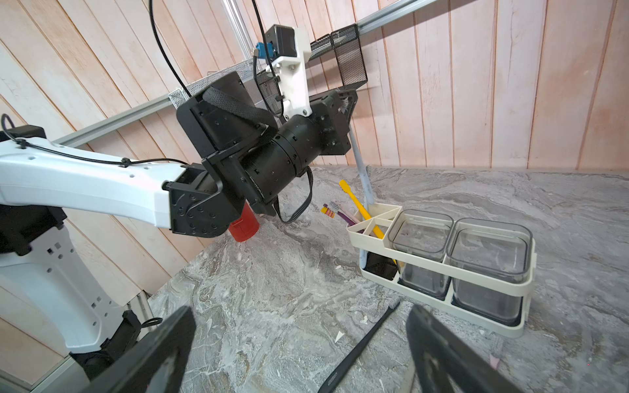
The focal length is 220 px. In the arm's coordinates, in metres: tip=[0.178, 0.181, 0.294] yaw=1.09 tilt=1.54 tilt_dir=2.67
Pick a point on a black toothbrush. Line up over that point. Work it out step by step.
Black toothbrush: pixel (335, 378)
Spot straight below the gripper: below the image
Offset right in the image ≈ -0.065 m
Offset up in the image ≈ 0.103 m
Image right, in the arm's axes = (cos(yaw), sin(yaw)) = (cos(1.09), sin(1.09)) = (0.462, 0.887)
Image up, in the arm's axes = (-sin(yaw), cos(yaw)) = (-0.887, 0.462)
Move = offset right · image right + offset up · image up = -0.065 · (0.462, 0.887) + 0.103 · (-0.887, 0.462) = (-0.121, -0.010) m
Target = tip + move = (0.178, 0.181) + (-0.121, -0.010) = (0.057, 0.171) m
Distance to move = √((-0.121)² + (-0.010)²) = 0.121 m
Lined up before the move (within 0.02 m)? 0.121 ≥ 0.02, so no
